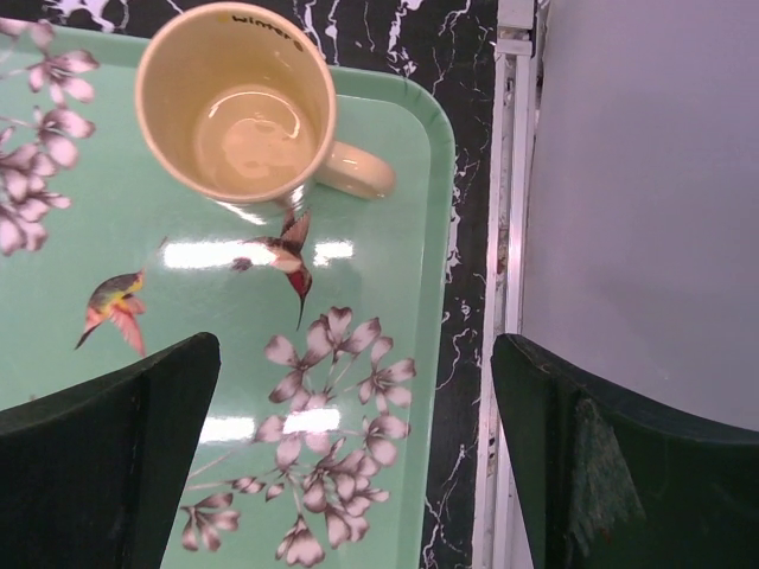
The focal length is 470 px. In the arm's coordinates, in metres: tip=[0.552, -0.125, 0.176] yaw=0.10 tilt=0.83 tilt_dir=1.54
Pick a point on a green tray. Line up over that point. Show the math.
Green tray: at (391, 298)
Spot straight below the gripper: (326, 301)
Gap right in the image ~ 0.042 m
Gap up in the image ~ 0.003 m
Image right, in the arm's axes = (cos(yaw), sin(yaw)) = (cos(0.10), sin(0.10)) = (0.995, 0.100)
Image up, in the arm's axes = (-sin(yaw), cos(yaw)) = (-0.100, 0.995)
Move = gap right * image right + gap up * image up = 0.042 * (0.995, 0.100) + 0.003 * (-0.100, 0.995) = (0.041, 0.007) m
Goal = tip + move = (0.552, -0.125) + (0.041, 0.007) = (0.593, -0.118) m
Length of the move = sqrt(0.041**2 + 0.007**2) = 0.042 m
Lined up to begin with (within 0.02 m)? 0.042 >= 0.02, so no
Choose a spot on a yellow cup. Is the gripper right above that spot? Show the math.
Yellow cup: at (238, 107)
Spot straight below the gripper: (326, 301)
Gap right in the image ~ -0.053 m
Gap up in the image ~ 0.117 m
Image right, in the arm's axes = (cos(yaw), sin(yaw)) = (cos(0.10), sin(0.10)) = (0.995, 0.100)
Image up, in the arm's axes = (-sin(yaw), cos(yaw)) = (-0.100, 0.995)
Move = gap right * image right + gap up * image up = -0.053 * (0.995, 0.100) + 0.117 * (-0.100, 0.995) = (-0.064, 0.111) m
Goal = tip + move = (0.552, -0.125) + (-0.064, 0.111) = (0.488, -0.014) m
Length of the move = sqrt((-0.064)**2 + 0.111**2) = 0.128 m
Lined up (within 0.02 m)? 0.128 >= 0.02, so no
